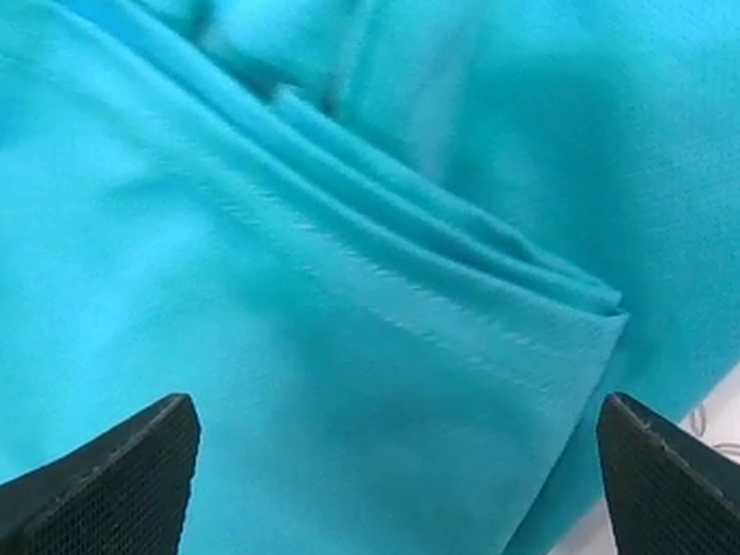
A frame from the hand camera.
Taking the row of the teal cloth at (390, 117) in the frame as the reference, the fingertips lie below it.
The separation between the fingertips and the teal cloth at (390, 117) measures 2 inches.
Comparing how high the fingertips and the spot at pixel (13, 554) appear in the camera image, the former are higher.
